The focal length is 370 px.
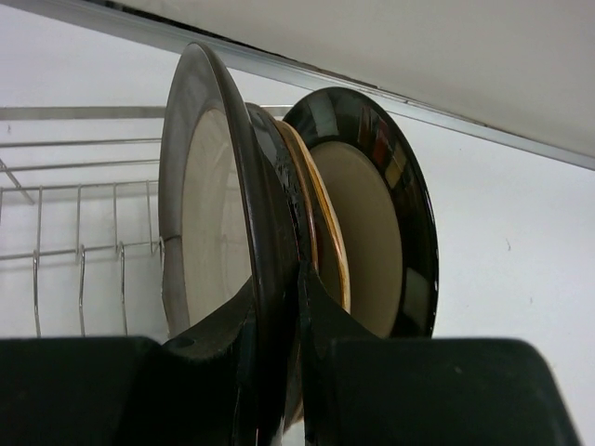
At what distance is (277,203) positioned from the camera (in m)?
0.122

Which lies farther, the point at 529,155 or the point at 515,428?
the point at 529,155

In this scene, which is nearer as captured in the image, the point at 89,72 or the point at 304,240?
the point at 304,240

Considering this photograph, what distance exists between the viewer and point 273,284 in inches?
4.11

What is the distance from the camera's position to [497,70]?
456 millimetres

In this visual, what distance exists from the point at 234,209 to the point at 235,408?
0.133m

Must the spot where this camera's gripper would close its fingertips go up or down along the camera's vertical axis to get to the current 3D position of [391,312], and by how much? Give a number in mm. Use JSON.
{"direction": "down", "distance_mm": 26}

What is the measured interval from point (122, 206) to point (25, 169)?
0.094m

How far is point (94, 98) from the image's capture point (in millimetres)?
396

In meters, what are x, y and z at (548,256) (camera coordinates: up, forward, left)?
(-0.039, 0.457, -0.314)

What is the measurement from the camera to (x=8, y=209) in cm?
33.4

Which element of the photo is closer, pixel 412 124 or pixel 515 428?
pixel 515 428

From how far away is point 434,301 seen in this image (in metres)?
0.163

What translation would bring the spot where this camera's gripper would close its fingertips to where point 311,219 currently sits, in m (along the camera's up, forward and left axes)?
(0.022, 0.011, -0.011)

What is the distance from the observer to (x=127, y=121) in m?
0.397

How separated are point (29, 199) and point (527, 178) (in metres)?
0.589

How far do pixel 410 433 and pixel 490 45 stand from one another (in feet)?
1.665

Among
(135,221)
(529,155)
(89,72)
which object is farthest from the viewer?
(529,155)

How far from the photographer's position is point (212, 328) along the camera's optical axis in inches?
3.26

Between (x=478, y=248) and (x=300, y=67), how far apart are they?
323 millimetres

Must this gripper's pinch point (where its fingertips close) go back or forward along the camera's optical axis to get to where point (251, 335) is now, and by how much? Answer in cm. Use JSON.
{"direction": "back", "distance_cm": 6.8}

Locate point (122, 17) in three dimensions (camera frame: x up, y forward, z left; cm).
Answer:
(25.7, 44.8, 21.9)

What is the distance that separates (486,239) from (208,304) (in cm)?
35.8

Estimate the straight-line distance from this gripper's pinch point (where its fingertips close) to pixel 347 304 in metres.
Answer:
0.034

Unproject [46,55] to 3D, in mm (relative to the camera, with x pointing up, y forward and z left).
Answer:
(189, 402, 280)

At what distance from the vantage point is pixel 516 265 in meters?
0.441

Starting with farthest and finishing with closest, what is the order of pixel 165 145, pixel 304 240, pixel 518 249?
pixel 518 249
pixel 165 145
pixel 304 240
